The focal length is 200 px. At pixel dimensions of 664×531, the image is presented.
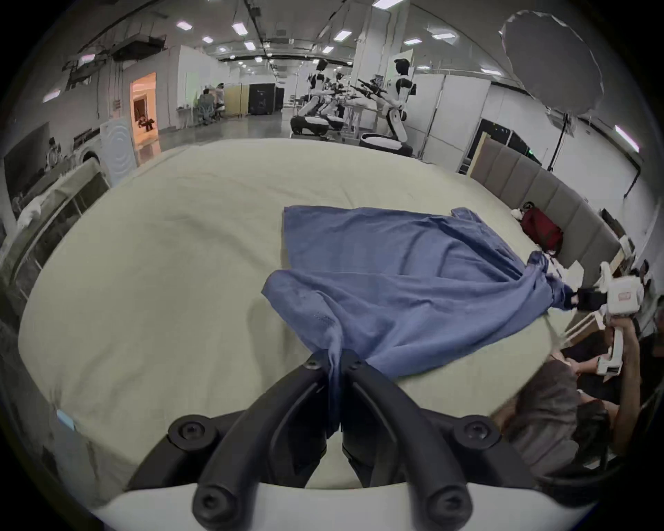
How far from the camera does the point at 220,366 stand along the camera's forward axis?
15.1 cm

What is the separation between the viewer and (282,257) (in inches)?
10.40

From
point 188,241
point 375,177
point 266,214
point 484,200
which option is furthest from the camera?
point 484,200

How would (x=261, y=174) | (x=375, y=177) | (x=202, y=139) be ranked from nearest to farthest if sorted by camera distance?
(x=261, y=174)
(x=375, y=177)
(x=202, y=139)

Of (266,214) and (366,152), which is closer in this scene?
(266,214)

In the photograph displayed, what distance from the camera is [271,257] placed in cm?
26.1

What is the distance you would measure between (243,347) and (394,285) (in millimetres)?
185

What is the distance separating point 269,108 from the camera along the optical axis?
5.714 meters

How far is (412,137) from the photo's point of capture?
307.8 centimetres

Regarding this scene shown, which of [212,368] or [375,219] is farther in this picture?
[375,219]

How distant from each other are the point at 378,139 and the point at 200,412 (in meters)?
2.789

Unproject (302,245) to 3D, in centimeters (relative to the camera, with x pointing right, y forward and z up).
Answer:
(-4.3, 27.7, 3.0)

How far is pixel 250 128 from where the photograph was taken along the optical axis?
143.21 inches

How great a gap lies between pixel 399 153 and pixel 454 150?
0.960 metres

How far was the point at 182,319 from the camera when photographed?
0.172 meters

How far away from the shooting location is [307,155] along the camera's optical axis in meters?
0.645

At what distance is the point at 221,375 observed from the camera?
0.477 ft

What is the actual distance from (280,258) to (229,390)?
0.176 metres

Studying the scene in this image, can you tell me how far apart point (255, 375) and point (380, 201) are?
0.429 m

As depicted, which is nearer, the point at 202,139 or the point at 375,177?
the point at 375,177

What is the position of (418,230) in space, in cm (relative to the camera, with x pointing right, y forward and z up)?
(16.5, 34.8, 6.8)

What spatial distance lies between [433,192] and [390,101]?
6.661 feet

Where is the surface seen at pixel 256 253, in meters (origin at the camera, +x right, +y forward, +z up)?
(-0.105, 0.261, 0.018)
